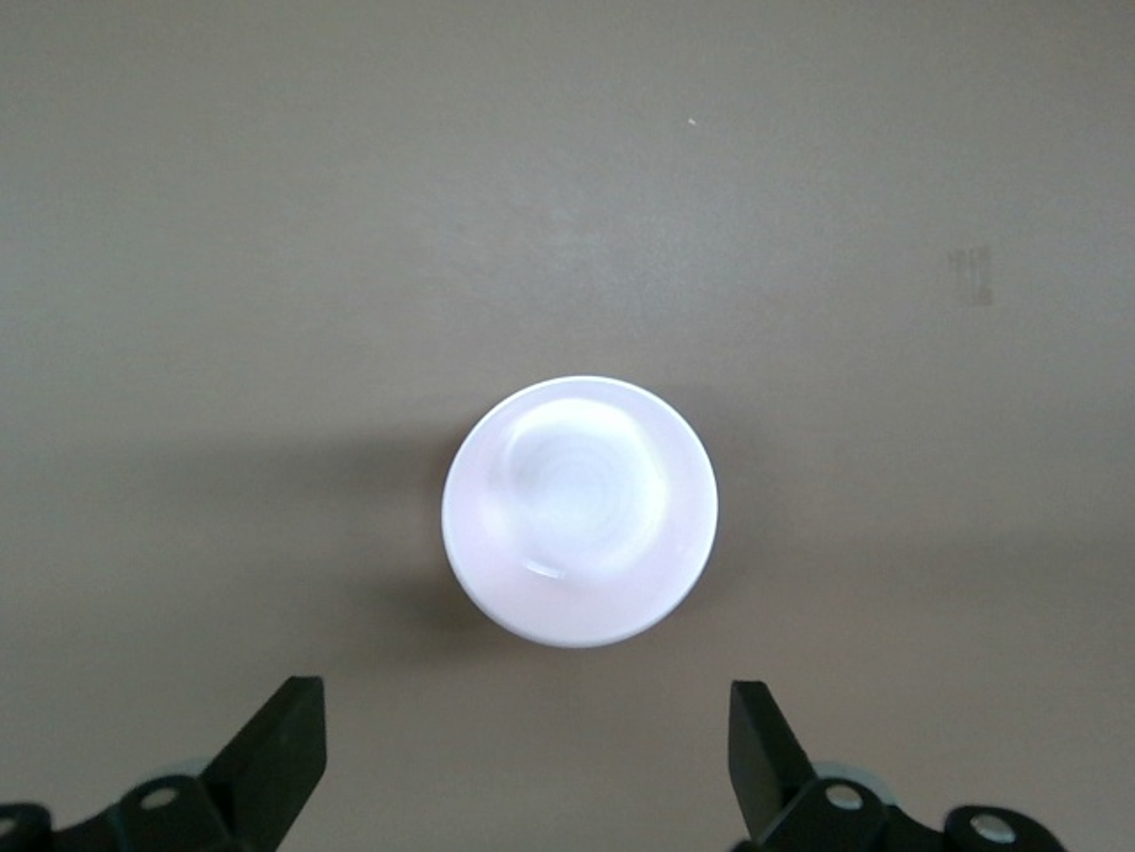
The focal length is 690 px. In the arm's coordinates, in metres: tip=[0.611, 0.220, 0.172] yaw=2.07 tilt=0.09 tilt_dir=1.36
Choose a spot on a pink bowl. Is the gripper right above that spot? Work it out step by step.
Pink bowl: at (582, 512)
Spot straight below the gripper: (527, 511)
Error right in the picture ≈ 0.027 m
Error up in the picture ≈ -0.001 m
Picture right, in the arm's axes = (cos(yaw), sin(yaw)) = (cos(2.07), sin(2.07)) = (-0.479, 0.878)
Picture up, in the arm's axes = (-sin(yaw), cos(yaw)) = (-0.878, -0.479)
Move = error right × picture right + error up × picture up = 0.027 × (-0.479, 0.878) + (-0.001) × (-0.878, -0.479) = (-0.012, 0.024) m
New position = tip + move = (0.611, 0.220) + (-0.012, 0.024) = (0.599, 0.244) m
Distance to move = √((-0.012)² + 0.024²) = 0.027 m
Lined up (within 0.02 m)? 0.027 ≥ 0.02, so no
